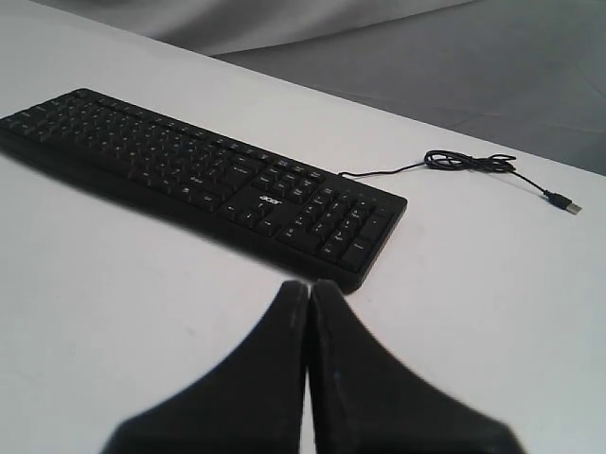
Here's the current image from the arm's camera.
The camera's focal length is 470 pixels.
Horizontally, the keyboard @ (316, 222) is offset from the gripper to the right.
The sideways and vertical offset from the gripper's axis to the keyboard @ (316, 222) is 14 millimeters to the right and 81 millimeters down.
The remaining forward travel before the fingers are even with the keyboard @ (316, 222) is 277 millimeters.
